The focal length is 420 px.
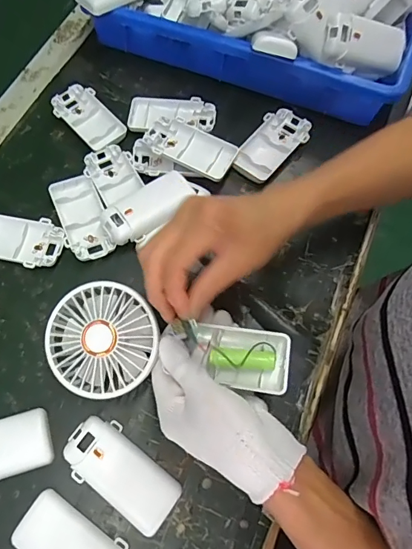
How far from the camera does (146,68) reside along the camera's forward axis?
1.696 ft

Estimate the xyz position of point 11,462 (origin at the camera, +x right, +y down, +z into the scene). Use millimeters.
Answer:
(-155, 148, 317)

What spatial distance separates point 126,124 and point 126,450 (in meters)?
0.332

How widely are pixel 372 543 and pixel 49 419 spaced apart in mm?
246

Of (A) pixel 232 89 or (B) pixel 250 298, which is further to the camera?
(A) pixel 232 89

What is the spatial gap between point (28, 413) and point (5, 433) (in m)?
0.023

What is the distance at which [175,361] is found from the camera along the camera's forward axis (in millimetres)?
312

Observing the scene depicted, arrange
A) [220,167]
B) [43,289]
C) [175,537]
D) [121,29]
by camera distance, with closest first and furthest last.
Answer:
[175,537] < [43,289] < [220,167] < [121,29]

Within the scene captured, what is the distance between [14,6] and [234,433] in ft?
3.059

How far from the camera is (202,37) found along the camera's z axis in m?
0.458

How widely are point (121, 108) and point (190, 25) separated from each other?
0.117m

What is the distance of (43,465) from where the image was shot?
322mm

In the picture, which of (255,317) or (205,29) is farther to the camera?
(205,29)

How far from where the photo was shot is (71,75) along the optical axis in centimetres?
49.3

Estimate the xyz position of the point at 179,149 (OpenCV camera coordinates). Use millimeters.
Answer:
(-32, -134, 449)

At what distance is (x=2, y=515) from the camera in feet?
1.024

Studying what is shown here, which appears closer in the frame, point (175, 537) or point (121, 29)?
point (175, 537)

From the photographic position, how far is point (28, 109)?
476 mm

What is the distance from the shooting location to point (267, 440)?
0.941 feet

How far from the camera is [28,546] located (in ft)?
0.981

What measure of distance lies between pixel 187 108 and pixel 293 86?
118mm

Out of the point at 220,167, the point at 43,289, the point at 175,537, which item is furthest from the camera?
the point at 220,167

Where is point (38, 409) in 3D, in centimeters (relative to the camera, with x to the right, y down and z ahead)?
(-14.3, 11.3, 34.0)
